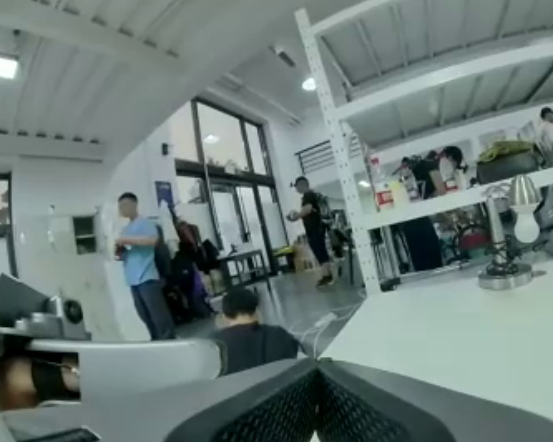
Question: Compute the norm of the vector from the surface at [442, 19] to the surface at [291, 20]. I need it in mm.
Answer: 1147 mm.

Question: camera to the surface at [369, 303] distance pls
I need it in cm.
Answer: 70.0 cm.

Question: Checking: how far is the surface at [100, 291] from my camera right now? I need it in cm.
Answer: 247.3 cm.

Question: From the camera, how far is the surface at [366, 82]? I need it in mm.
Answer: 1331 mm.

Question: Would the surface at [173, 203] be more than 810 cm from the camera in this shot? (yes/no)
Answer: No.

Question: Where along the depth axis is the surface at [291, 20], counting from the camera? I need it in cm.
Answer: 160.0 cm.

